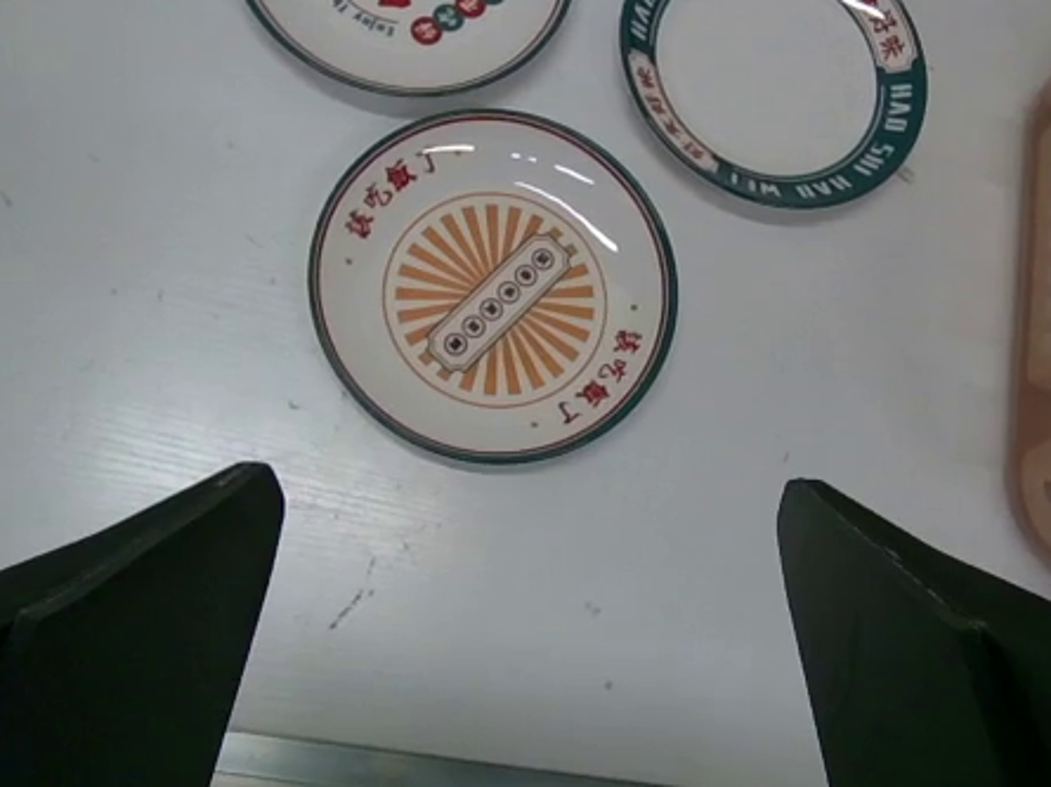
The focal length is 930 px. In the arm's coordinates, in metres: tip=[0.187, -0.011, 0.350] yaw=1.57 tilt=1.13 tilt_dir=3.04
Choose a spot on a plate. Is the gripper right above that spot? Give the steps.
Plate: at (497, 275)
Going straight down, the gripper lands at: (415, 569)
Gap right in the image ~ 0.037 m
Gap up in the image ~ 0.160 m
Image right, in the arm's axes = (cos(yaw), sin(yaw)) = (cos(1.57), sin(1.57)) = (0.001, 1.000)
Image up, in the arm's axes = (-sin(yaw), cos(yaw)) = (-1.000, 0.001)
Move = gap right * image right + gap up * image up = 0.037 * (0.001, 1.000) + 0.160 * (-1.000, 0.001) = (-0.160, 0.037) m
New position = tip + move = (0.187, -0.011) + (-0.160, 0.037) = (0.027, 0.026) m
Length of the move = sqrt((-0.160)**2 + 0.037**2) = 0.164 m
Lined up (within 0.02 m)? 0.164 >= 0.02, so no
